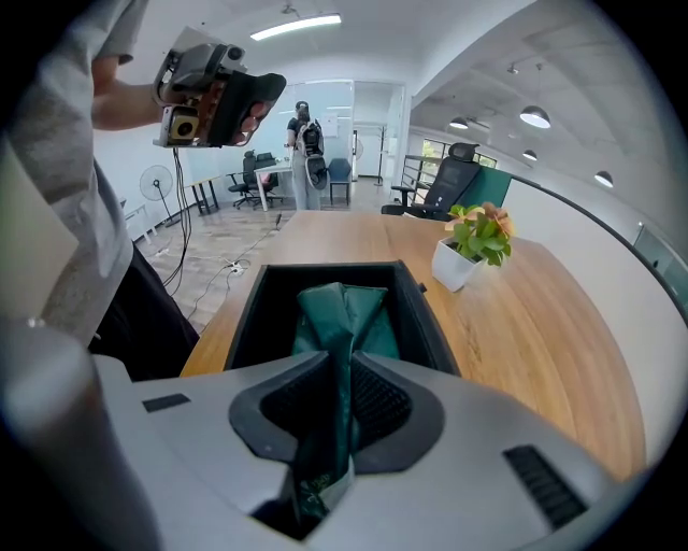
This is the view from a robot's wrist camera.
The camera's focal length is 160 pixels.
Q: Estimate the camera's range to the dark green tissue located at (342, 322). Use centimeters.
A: 12.0
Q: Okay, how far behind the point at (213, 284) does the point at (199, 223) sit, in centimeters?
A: 115.5
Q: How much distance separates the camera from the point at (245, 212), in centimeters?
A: 277.2
